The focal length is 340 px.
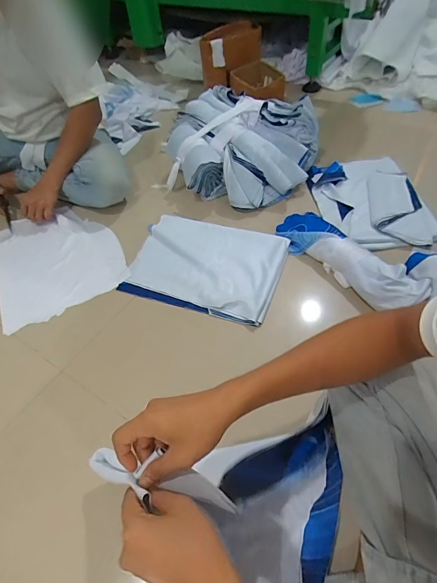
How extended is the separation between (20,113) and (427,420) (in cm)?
137.1

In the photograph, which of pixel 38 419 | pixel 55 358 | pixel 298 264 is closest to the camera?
pixel 38 419

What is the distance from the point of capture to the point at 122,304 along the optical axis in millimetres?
882

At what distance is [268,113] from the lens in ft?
3.57

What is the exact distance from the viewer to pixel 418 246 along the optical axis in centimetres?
91.6

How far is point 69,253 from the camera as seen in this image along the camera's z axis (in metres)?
1.02

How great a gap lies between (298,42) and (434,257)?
1855 millimetres

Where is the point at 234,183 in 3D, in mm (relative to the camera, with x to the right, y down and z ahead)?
(48, -321, 1020)

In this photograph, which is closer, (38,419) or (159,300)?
(38,419)

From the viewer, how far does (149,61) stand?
2.18 metres

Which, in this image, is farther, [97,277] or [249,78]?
[249,78]

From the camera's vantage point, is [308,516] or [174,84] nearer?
[308,516]

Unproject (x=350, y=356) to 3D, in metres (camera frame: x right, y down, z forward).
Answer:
(0.152, 0.075, 0.397)

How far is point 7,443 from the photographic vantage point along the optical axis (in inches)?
26.92

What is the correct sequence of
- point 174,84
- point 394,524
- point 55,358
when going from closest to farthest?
point 394,524 → point 55,358 → point 174,84

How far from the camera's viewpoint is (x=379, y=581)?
439 mm

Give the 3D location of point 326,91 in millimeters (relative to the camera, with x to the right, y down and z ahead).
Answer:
(490, -906, 1561)

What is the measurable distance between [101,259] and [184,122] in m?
0.53

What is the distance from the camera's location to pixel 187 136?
3.651 ft

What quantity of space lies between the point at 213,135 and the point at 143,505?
102.9cm

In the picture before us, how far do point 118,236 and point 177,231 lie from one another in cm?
19.7

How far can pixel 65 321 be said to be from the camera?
0.86 meters

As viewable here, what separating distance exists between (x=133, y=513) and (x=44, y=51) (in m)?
1.16
